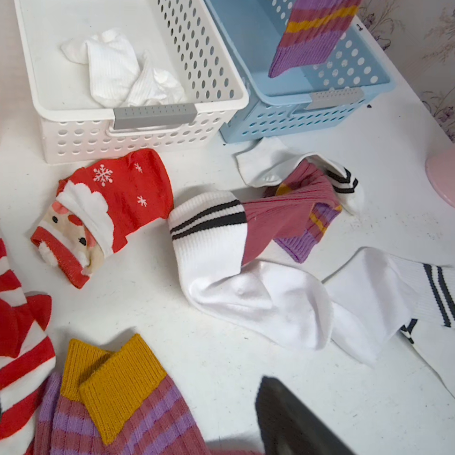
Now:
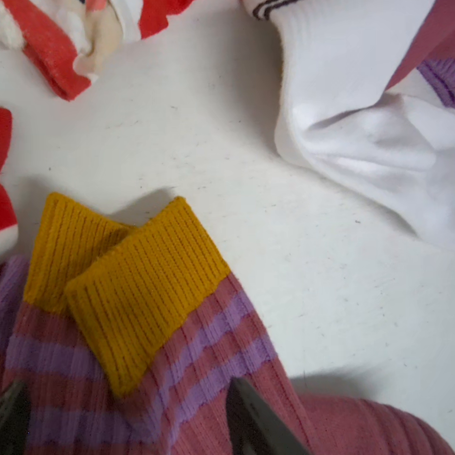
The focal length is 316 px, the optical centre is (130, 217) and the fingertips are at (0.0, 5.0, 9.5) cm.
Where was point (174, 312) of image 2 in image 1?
[134, 399]
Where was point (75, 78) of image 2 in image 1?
[81, 278]
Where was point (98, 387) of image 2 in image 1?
[96, 441]
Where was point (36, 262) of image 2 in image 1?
[65, 375]
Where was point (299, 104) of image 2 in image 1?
[194, 279]
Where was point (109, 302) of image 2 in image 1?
[100, 394]
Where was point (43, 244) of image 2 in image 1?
[68, 366]
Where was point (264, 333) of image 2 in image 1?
[187, 410]
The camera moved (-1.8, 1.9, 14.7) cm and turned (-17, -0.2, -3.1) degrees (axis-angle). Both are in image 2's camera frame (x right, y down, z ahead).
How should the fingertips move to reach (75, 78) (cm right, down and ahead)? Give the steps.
In image 1: (81, 278)
Lens distortion: small, but non-square pixels can throw off triangulation
Depth ≈ 13.0 cm
Right of the camera ≈ -2.3 cm
Down from the camera ≈ -5.3 cm
From the fingertips = (right, down, depth) - fingertips = (-2.3, -5.3, 13.0) - (0.0, 5.0, 9.5) = (-2.3, -10.3, 3.5) cm
Between the fingers? no
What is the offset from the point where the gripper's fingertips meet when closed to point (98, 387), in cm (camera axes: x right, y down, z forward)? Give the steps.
In image 1: (96, 441)
Lens distortion: small, but non-square pixels can throw off triangulation
Depth ≈ 11.2 cm
Right of the camera ≈ -1.1 cm
Down from the camera ≈ 5.7 cm
From the fingertips = (right, down, depth) - fingertips = (-1.1, 5.7, 11.2) - (0.0, 5.0, 9.5) = (-1.1, 0.7, 1.7) cm
Between the fingers? maybe
